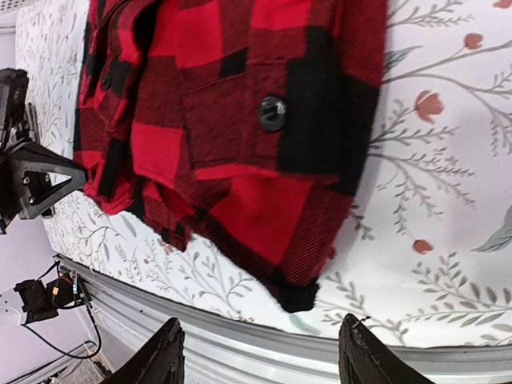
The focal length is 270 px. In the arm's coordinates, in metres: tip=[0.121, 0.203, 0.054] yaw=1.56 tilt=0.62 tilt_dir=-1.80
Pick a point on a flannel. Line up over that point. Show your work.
Flannel: at (226, 111)
Spot straight below the gripper: (281, 307)
Error right in the image ≈ -0.034 m
Error up in the image ≈ 0.077 m
Image right, in the arm's axes = (cos(yaw), sin(yaw)) = (cos(1.56), sin(1.56)) = (0.011, 1.000)
Image up, in the arm's axes = (-sin(yaw), cos(yaw)) = (-1.000, 0.011)
Move = error right * image right + error up * image up = -0.034 * (0.011, 1.000) + 0.077 * (-1.000, 0.011) = (-0.077, -0.033) m
New position = tip + move = (0.121, 0.203) + (-0.077, -0.033) = (0.044, 0.170) m
Distance to move = sqrt((-0.077)^2 + (-0.033)^2) = 0.084 m
Lined up before moving (within 0.02 m)? 0.084 >= 0.02, so no
